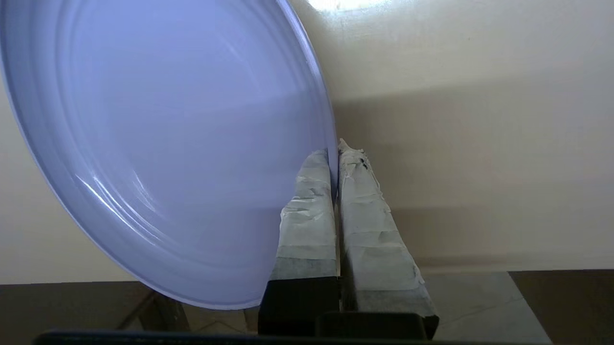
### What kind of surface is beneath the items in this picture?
It is a smooth, pale cream or beige surface, like a tabletop, with a bit of glare on it.

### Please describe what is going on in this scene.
A gripper with two fingers wrapped in whitish tape is at the rim of a plain, round, light purple plate. The plate is over a smooth cream-colored surface that has shadows and a bright reflection on it. A darker area with what looks like a tiled floor is visible past the edge of the surface.

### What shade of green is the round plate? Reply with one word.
Lavender

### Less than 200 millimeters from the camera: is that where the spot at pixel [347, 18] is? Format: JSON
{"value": true}

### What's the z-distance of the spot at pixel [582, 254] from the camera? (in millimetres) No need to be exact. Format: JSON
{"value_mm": 179}

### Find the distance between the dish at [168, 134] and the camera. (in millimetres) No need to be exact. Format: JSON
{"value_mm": 187}

